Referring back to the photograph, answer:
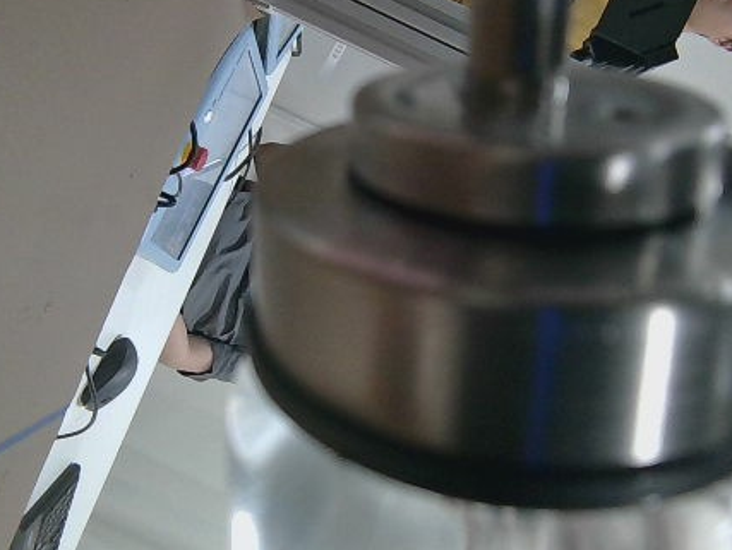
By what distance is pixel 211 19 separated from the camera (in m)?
0.57

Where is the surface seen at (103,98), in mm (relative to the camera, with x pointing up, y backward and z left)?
(105, -476, 156)

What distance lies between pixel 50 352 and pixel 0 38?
11.64 inches

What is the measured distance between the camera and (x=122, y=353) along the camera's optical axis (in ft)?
3.59

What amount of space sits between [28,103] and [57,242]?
13.2cm

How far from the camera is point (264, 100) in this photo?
124.2cm

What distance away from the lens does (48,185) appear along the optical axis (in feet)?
1.51

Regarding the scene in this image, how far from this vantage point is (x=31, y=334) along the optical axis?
0.54 meters

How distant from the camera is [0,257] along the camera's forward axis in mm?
446

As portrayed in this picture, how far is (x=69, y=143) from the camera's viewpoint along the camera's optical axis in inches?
18.06

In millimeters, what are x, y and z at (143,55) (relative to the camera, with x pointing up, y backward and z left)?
(138, -499, 140)

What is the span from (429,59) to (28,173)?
304mm

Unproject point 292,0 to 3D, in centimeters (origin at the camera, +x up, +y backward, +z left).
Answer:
(20.9, -60.1, 5.6)

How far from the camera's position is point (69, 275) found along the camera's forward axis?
0.55 meters

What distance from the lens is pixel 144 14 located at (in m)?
0.47
